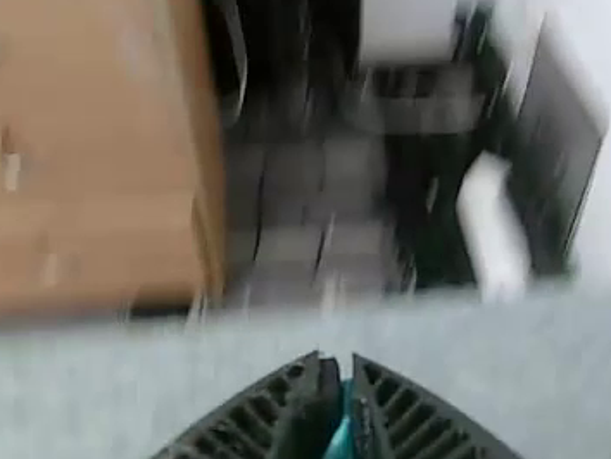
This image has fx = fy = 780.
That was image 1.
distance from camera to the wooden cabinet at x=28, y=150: 110 centimeters
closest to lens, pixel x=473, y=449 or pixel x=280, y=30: Pixel x=473, y=449
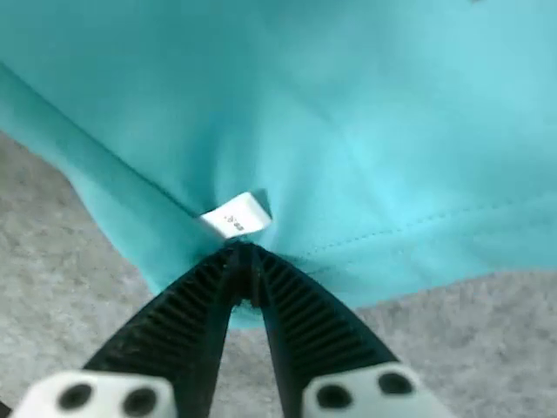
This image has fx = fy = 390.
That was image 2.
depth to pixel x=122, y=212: 12 centimeters
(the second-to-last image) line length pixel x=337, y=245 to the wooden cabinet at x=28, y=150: 53 centimeters
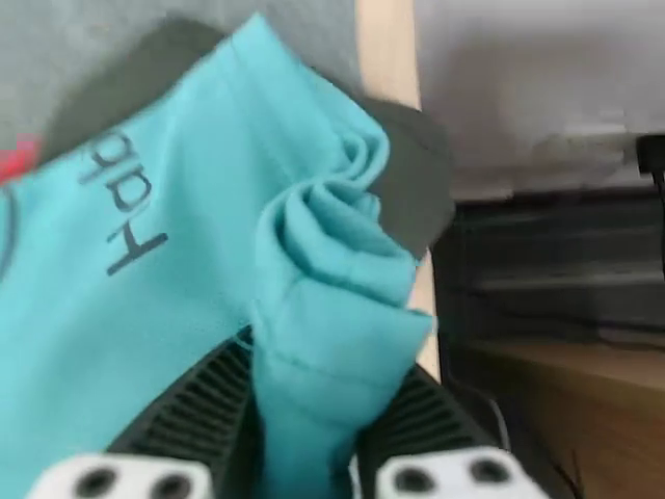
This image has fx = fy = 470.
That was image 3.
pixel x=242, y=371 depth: 10 centimeters
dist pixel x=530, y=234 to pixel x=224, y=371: 91 centimeters
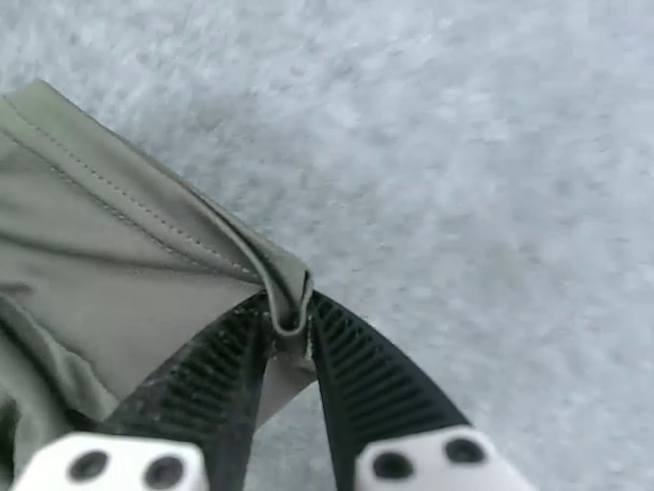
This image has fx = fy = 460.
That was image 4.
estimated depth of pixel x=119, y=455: 7 centimeters
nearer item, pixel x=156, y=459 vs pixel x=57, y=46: Pixel x=156, y=459
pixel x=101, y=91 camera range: 18 centimeters
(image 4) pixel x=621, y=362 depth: 26 centimeters
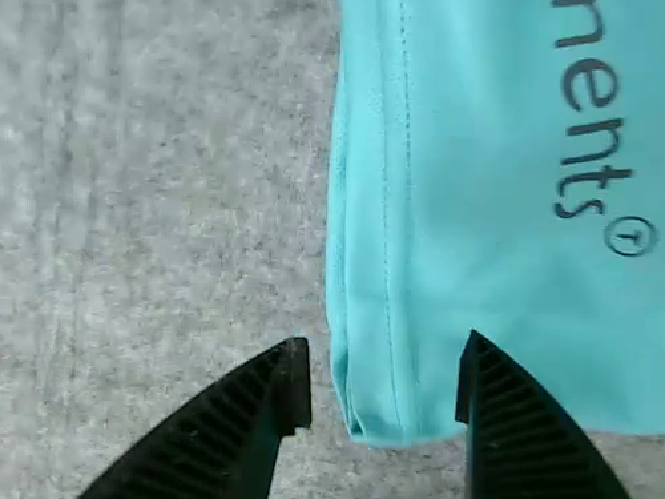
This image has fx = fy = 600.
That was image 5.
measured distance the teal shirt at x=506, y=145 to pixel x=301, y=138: 5 centimeters
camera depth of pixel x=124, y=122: 16 centimeters
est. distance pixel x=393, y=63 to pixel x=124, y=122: 7 centimeters
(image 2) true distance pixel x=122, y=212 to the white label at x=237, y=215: 4 centimeters
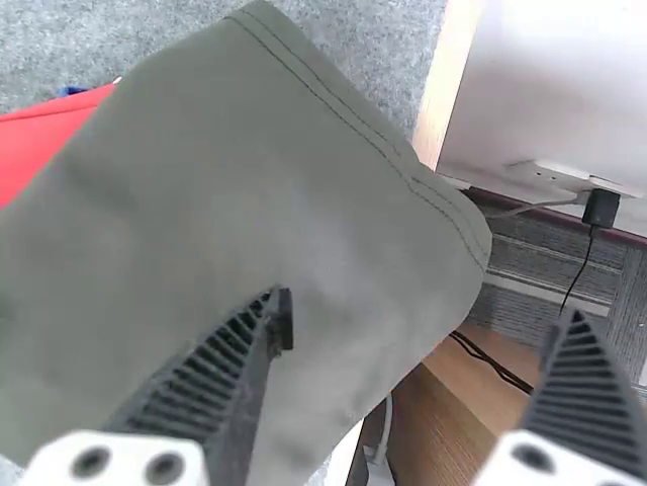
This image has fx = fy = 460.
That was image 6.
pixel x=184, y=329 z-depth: 20 centimeters
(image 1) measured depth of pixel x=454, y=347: 38 centimeters
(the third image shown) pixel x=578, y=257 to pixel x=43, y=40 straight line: 92 centimeters
